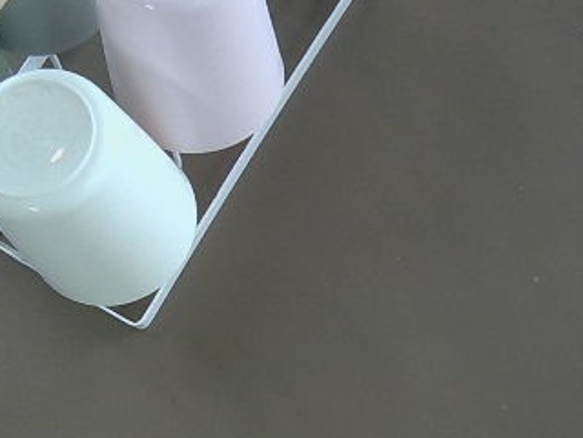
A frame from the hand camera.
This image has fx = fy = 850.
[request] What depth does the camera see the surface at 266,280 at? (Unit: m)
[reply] The camera is 0.438 m from the surface at 266,280.
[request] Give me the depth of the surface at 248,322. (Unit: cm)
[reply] Approximately 43.3 cm.
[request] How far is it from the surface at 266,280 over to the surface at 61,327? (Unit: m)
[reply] approx 0.109 m
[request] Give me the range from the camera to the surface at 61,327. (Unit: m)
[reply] It's roughly 0.435 m from the lens.
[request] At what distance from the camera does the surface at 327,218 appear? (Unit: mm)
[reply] It's 446 mm away.
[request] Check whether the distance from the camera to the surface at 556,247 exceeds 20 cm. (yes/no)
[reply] Yes
